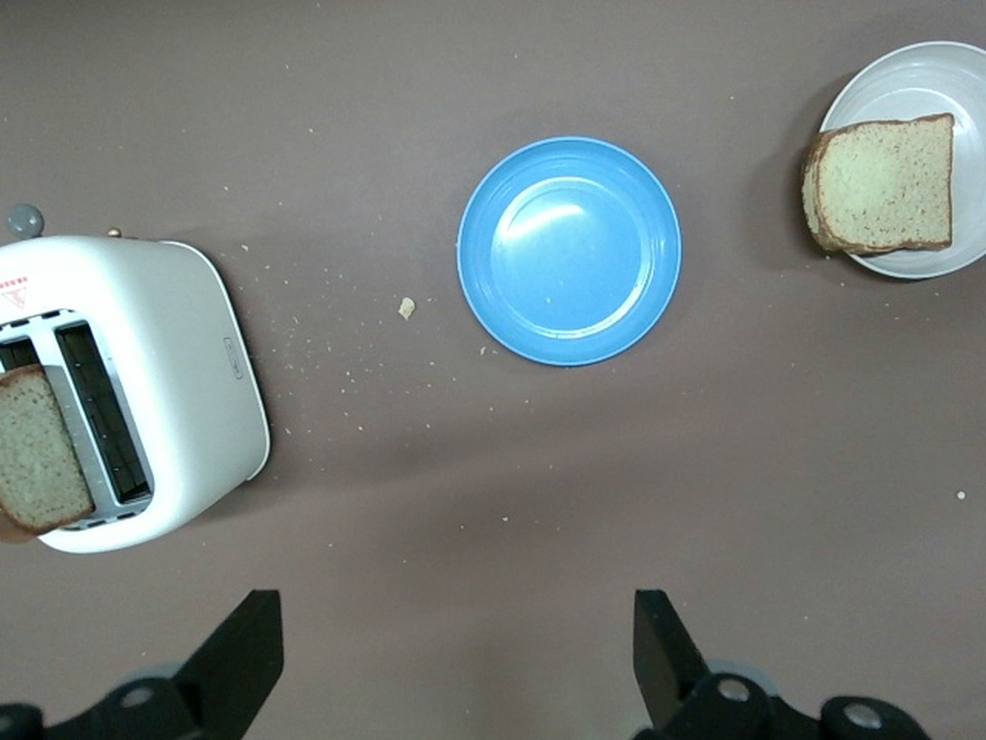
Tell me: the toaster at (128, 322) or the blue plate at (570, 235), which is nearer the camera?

The nearer one is the toaster.

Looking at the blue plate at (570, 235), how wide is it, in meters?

Close to 0.197 meters.

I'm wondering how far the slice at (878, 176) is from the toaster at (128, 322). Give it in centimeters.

Around 60.0 centimeters.

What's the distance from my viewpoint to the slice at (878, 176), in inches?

Estimated at 19.9 inches.

